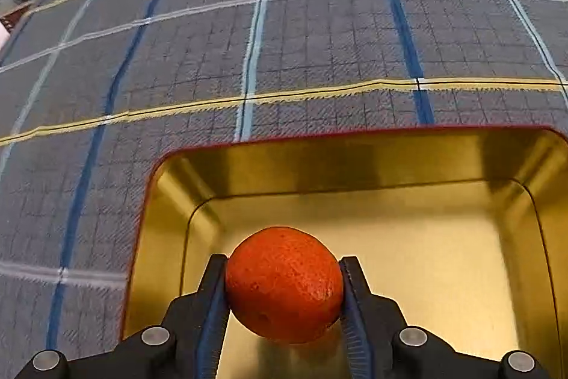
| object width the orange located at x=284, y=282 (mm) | 35 |
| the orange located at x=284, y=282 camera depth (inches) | 3.9 |
